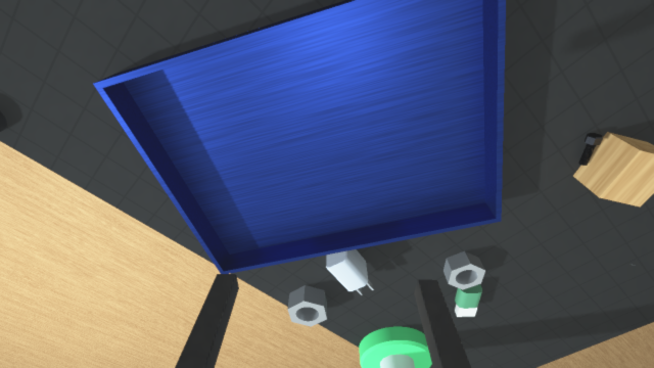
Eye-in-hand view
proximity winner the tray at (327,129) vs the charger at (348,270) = tray
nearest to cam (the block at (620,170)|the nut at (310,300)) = block
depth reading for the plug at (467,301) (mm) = 331
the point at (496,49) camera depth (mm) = 192
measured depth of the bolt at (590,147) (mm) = 244
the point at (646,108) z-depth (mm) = 234
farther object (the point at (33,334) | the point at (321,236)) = point at (33,334)
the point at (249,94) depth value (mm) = 229
